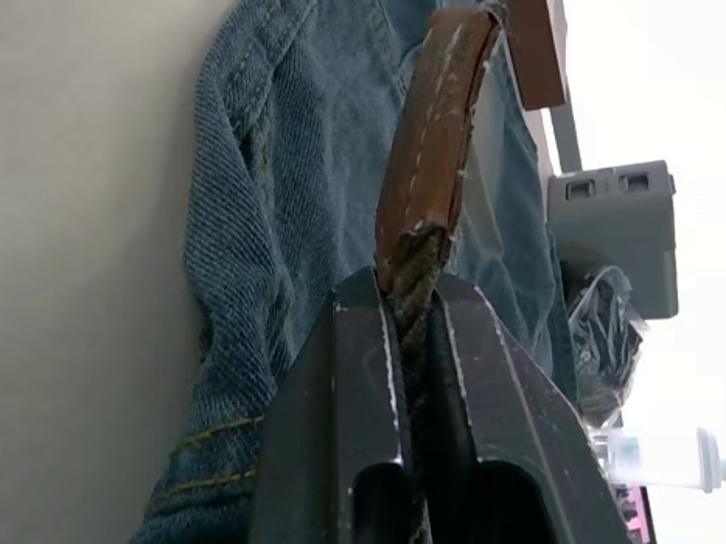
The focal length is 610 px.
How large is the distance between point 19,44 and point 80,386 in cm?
5.2

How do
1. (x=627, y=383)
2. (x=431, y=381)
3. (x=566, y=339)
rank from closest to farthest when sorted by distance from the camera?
(x=431, y=381), (x=566, y=339), (x=627, y=383)

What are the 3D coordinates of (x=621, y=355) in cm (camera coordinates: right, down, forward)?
(25.3, 8.1, 60.7)

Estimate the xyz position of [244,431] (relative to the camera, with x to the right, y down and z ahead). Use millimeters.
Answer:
(-18, 24, 95)

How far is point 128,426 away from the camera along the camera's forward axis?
0.095m

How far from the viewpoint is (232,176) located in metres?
0.119

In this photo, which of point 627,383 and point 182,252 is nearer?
point 182,252

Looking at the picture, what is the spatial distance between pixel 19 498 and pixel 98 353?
0.075 ft

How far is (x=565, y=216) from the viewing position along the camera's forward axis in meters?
0.592

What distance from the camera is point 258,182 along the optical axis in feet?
0.428

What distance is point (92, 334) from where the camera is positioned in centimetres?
9.4

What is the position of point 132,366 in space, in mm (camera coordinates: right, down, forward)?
(-38, 15, 99)

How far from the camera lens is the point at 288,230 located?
14.0cm

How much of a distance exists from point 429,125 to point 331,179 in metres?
0.083

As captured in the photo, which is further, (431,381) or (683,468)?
(683,468)

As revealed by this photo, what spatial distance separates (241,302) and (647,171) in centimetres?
57.3

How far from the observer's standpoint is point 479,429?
0.200 ft

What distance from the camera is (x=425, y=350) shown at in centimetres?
7.6

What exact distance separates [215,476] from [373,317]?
0.126 feet

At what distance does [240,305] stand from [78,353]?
29mm

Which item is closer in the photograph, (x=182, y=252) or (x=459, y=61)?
(x=459, y=61)

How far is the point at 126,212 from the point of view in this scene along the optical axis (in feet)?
0.338

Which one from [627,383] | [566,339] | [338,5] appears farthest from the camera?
[627,383]
